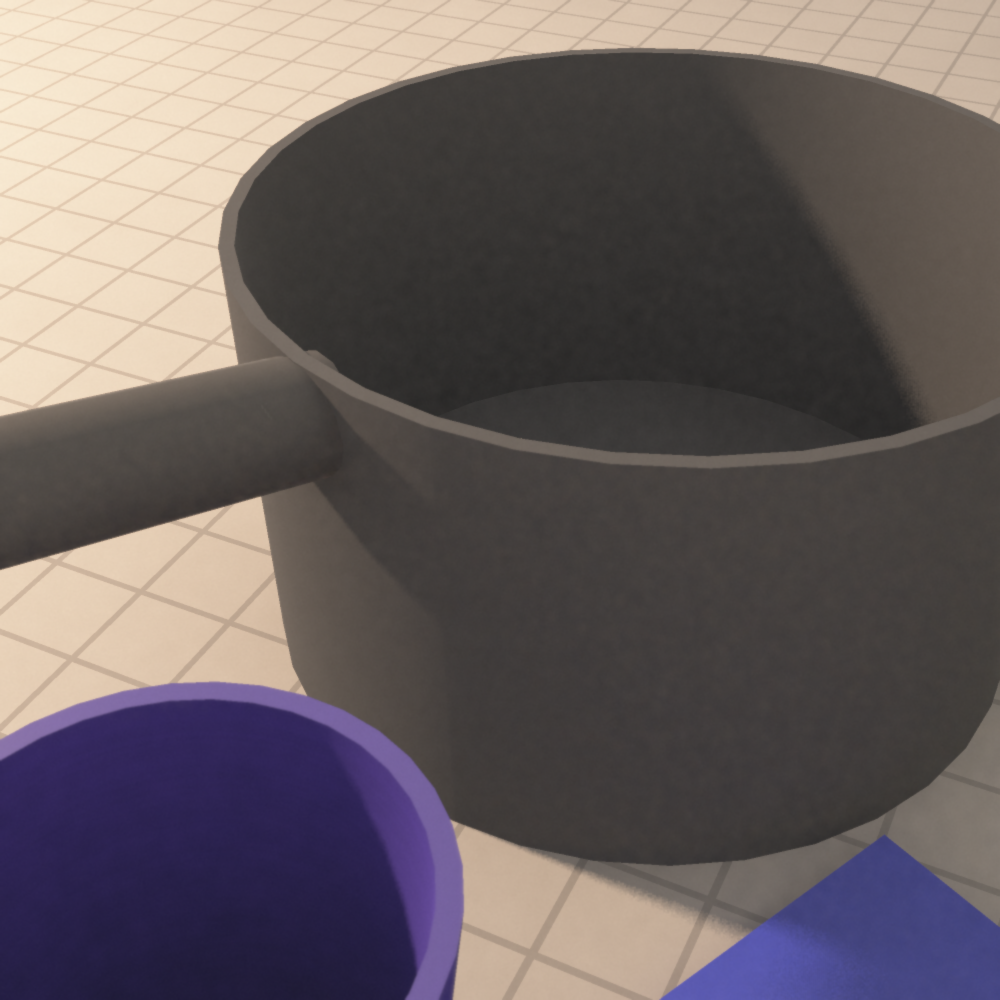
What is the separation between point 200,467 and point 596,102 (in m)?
0.174

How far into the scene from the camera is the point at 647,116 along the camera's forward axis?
13.99 inches

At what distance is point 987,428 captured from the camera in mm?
225

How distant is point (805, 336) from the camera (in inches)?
14.74

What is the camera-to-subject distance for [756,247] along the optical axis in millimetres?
368

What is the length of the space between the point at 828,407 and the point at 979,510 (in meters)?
0.144

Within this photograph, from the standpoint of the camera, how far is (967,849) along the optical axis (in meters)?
0.277

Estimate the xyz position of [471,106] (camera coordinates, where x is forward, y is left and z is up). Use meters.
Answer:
(0.344, 0.007, 0.093)

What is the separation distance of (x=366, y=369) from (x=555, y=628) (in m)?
0.137

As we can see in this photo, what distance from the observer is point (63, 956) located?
18.6 cm

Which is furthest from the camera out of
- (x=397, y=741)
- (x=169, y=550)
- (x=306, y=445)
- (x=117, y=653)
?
(x=169, y=550)

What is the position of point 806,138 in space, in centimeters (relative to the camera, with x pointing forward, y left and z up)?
(34.7, -7.3, 8.6)

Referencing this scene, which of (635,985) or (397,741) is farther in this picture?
(397,741)

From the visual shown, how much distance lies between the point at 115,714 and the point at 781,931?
0.439 ft

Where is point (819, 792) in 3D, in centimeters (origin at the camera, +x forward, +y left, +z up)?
(26.8, -5.9, -5.4)

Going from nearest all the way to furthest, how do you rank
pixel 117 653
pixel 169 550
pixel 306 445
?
1. pixel 306 445
2. pixel 117 653
3. pixel 169 550

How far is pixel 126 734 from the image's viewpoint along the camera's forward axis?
177 millimetres

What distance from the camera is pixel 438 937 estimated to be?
0.489ft

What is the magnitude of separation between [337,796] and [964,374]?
0.701ft

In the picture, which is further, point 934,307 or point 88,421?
point 934,307

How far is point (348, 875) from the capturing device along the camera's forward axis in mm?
184

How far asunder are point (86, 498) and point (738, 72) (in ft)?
0.670

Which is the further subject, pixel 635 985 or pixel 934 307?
pixel 934 307
